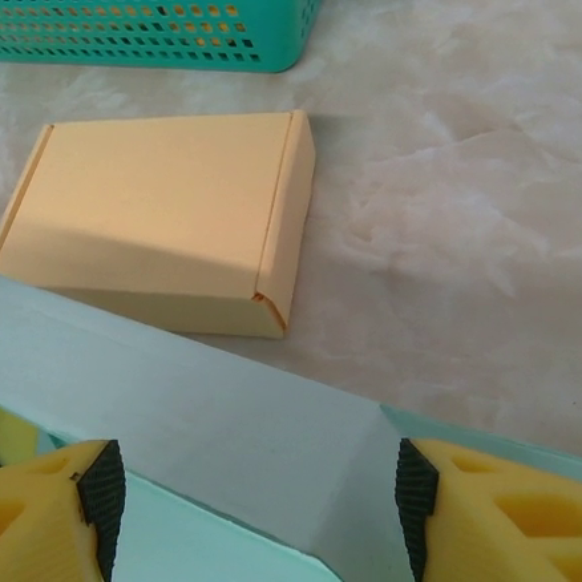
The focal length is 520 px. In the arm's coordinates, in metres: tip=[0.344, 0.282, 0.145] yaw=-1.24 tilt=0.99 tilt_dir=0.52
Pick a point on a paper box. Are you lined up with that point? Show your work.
Paper box: at (286, 455)
Spot straight below the gripper: (284, 479)
Gap right in the image ≈ 0.000 m
Gap up in the image ≈ 0.005 m
Image right, in the arm's axes = (cos(yaw), sin(yaw)) = (cos(-1.24), sin(-1.24)) = (0.325, -0.946)
Image up, in the arm's axes = (-sin(yaw), cos(yaw)) = (0.946, 0.325)
Move = gap right · image right + gap up · image up = 0.000 · (0.325, -0.946) + 0.005 · (0.946, 0.325) = (0.005, 0.002) m
New position = tip + move = (0.344, 0.282) + (0.005, 0.002) = (0.349, 0.284) m
Distance to move = √(0.005² + 0.002²) = 0.005 m
Lined up (within 0.02 m)? 0.005 < 0.02, so yes
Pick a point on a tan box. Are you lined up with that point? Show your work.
Tan box: at (165, 223)
Spot straight below the gripper: (284, 479)
Gap right in the image ≈ -0.070 m
Gap up in the image ≈ 0.122 m
Image right, in the arm's axes = (cos(yaw), sin(yaw)) = (cos(-1.24), sin(-1.24)) = (0.325, -0.946)
Image up, in the arm's axes = (-sin(yaw), cos(yaw)) = (0.946, 0.325)
Move = gap right · image right + gap up · image up = -0.070 · (0.325, -0.946) + 0.122 · (0.946, 0.325) = (0.093, 0.106) m
New position = tip + move = (0.344, 0.282) + (0.093, 0.106) = (0.437, 0.388) m
Distance to move = √(0.093² + 0.106²) = 0.141 m
Lined up (within 0.02 m)? 0.141 ≥ 0.02, so no
